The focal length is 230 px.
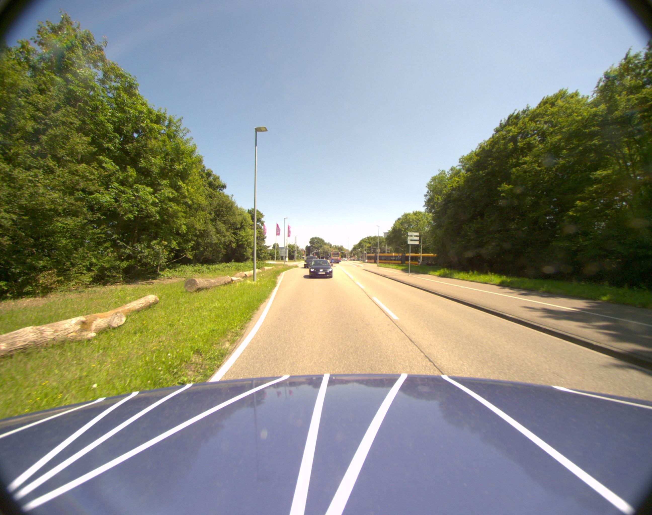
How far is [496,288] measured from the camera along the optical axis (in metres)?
12.9

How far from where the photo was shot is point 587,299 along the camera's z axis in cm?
844

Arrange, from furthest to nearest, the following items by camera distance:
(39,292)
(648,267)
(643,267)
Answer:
1. (643,267)
2. (648,267)
3. (39,292)

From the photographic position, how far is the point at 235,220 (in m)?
22.9

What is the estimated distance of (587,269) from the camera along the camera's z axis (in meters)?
16.2

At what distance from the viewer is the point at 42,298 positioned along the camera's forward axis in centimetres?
810

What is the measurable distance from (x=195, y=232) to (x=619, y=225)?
29249mm

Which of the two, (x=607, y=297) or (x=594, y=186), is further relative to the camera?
(x=594, y=186)

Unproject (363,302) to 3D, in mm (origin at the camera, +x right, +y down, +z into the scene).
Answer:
(1372, 1591, 8569)

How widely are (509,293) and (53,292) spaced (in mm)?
18195

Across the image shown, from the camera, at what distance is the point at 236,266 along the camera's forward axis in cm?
2416

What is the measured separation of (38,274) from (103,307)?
396 centimetres

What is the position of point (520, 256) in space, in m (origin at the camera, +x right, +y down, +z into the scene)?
(17.93, -0.30, 21.22)

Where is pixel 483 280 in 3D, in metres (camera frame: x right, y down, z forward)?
(9.88, 1.30, 14.46)

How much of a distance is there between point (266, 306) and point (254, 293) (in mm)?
1684

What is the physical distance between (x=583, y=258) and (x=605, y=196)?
466cm

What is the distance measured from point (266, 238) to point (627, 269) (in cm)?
3557

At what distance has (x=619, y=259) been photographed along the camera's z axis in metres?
13.3

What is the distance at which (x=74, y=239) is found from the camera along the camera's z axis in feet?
35.9

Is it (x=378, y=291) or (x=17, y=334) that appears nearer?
(x=17, y=334)

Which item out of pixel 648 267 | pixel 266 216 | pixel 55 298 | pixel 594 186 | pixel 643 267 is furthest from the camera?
pixel 266 216

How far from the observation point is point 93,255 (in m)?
10.4

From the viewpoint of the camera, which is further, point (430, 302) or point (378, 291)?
point (378, 291)
